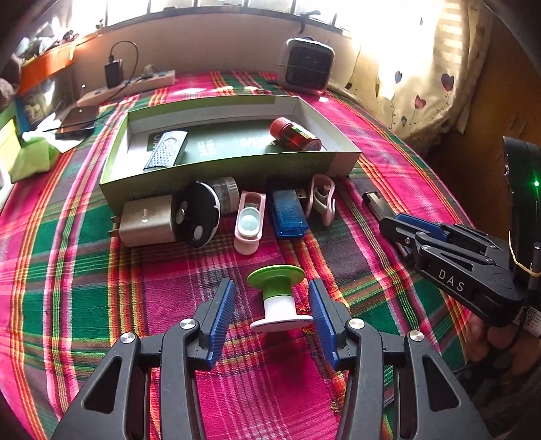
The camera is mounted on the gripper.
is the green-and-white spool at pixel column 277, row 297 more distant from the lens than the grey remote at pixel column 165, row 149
no
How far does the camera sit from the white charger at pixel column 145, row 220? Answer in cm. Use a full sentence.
Measured from the camera, the white charger at pixel column 145, row 220 is 12.2 centimetres away.
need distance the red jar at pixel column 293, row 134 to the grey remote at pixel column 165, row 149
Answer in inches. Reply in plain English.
Straight-line distance, the red jar at pixel column 293, row 134 to the grey remote at pixel column 165, row 149: 5.0 inches.
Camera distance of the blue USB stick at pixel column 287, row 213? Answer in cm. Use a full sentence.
In camera coordinates, the blue USB stick at pixel column 287, row 213 has a depth of 15.4 centimetres.
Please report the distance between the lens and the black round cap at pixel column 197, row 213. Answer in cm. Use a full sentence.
The black round cap at pixel column 197, row 213 sits 13.1 centimetres from the camera.
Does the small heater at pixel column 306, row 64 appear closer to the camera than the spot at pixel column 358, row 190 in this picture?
no
